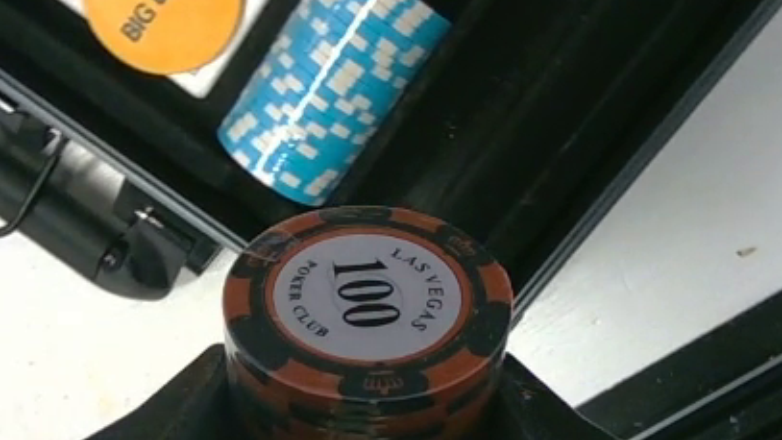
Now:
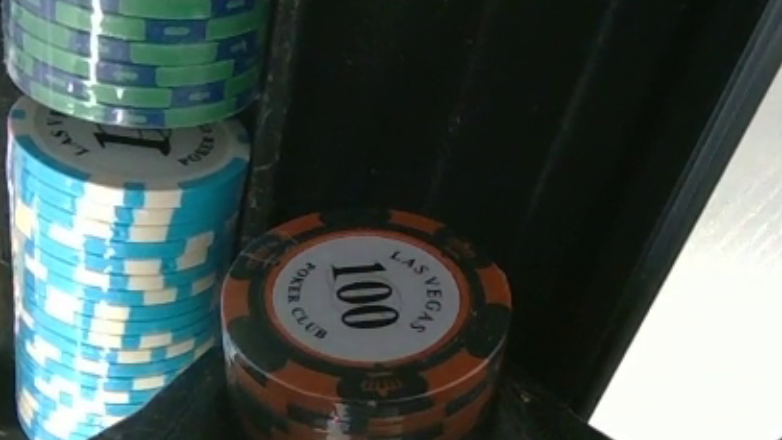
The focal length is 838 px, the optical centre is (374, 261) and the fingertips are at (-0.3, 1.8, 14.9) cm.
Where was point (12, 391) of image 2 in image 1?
[220, 122]
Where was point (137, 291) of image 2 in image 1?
[374, 61]
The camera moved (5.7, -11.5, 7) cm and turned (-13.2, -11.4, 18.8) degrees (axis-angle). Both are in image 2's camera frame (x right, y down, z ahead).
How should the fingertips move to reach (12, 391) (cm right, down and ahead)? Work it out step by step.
In image 1: (220, 122)
Lens distortion: small
Without the rotation = (220, 122) rotated by (13.2, 11.4, -18.8) degrees = (312, -46)
Disparity in y = -46 - 391 = -437 px
Pixels from centre = -46 - 261 = -307 px
Depth = (focal length × move down - pixels from centre × move ahead) / disparity = (838 × (-11.5) - (-307) × 7) / (-437) = (-9637 - (-2149)) / (-437) = -7488 / (-437) = 17.1 cm
Right of the camera = (x - centre x) × depth / focal length = (12 - 374) × 17.1 / 838 = -7.4 cm
Down from the camera = (y - centre y) × depth / focal length = (391 - 261) × 17.1 / 838 = 2.7 cm
From the fingertips = (right, down, depth) - fingertips = (-7.4, 2.7, 17.1) - (-0.3, 1.8, 14.9) = (-7.1, 0.9, 2.2) cm
Would closing now pinch that exact spot? no
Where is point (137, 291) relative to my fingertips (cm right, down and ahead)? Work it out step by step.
In image 1: (374, 61)
Lens distortion: small
Without the rotation = (374, 61) rotated by (13.2, 11.4, -18.8) degrees = (442, -177)
Disparity in y = -177 - 291 = -468 px
Pixels from centre = -177 - 261 = -438 px
Depth = (focal length × move down - pixels from centre × move ahead) / disparity = (838 × (-11.5) - (-438) × 7) / (-468) = (-9637 - (-3066)) / (-468) = -6571 / (-468) = 14.0 cm
Right of the camera = (x - centre x) × depth / focal length = (137 - 374) × 14.0 / 838 = -4.0 cm
Down from the camera = (y - centre y) × depth / focal length = (291 - 261) × 14.0 / 838 = 0.5 cm
From the fingertips = (right, down, depth) - fingertips = (-4.0, 0.5, 14.0) - (-0.3, 1.8, 14.9) = (-3.7, -1.3, -0.9) cm
Would closing now pinch that exact spot? maybe
